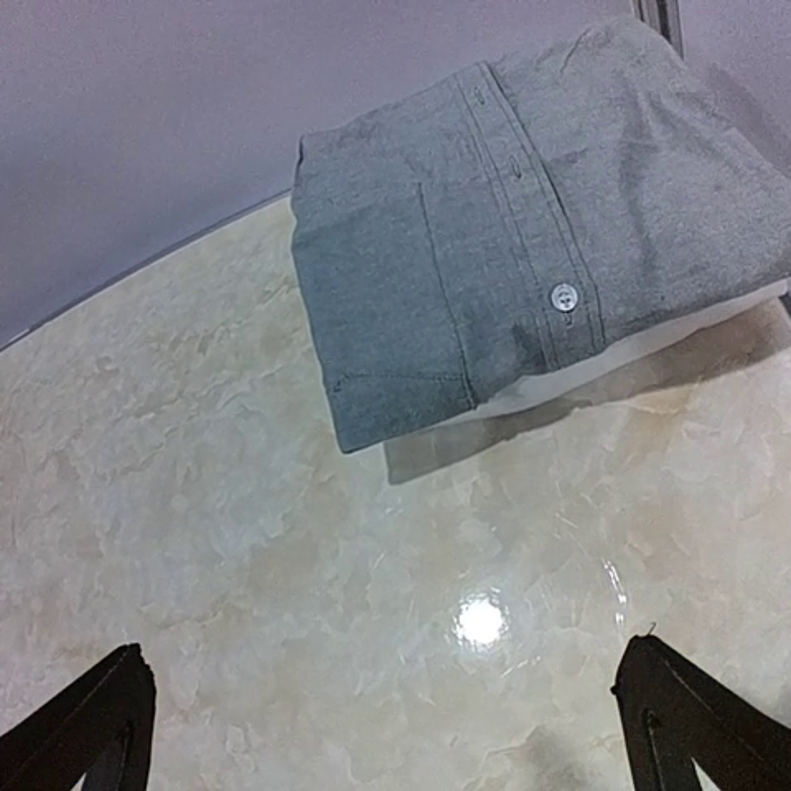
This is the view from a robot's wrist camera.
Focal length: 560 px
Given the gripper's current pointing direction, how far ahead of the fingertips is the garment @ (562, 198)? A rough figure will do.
20 centimeters.
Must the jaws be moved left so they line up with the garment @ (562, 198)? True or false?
False.
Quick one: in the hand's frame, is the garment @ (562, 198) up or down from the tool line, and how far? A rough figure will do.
Up by 7 centimeters.
